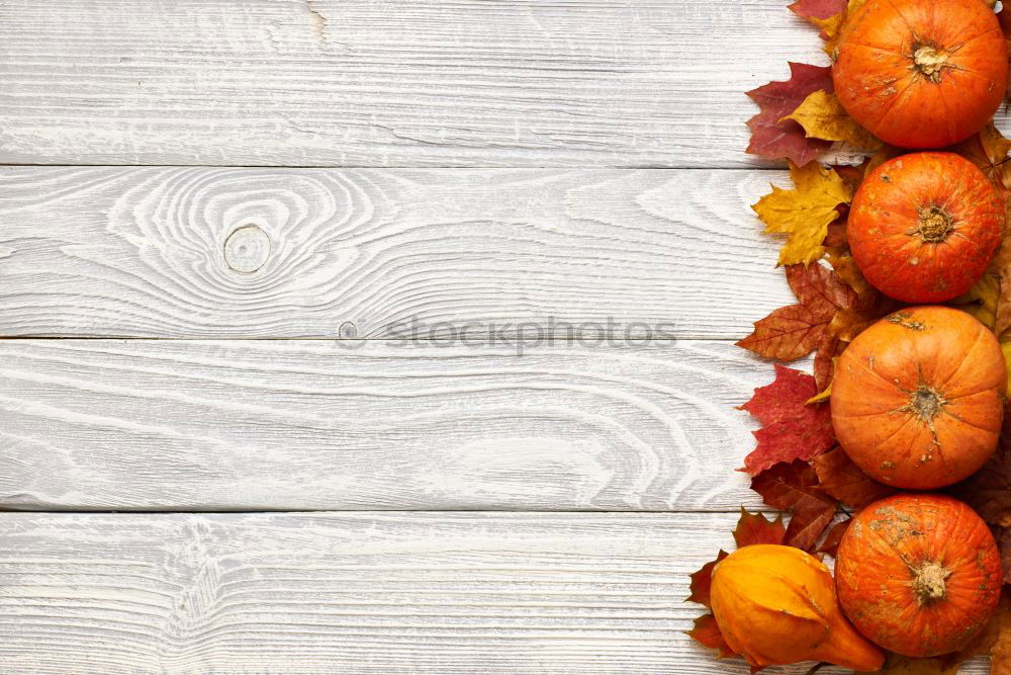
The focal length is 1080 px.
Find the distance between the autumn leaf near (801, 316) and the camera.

79.5cm

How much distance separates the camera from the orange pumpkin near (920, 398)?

72.3cm

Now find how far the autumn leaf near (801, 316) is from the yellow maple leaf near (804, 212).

7.7cm

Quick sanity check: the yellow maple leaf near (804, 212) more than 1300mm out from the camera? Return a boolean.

false

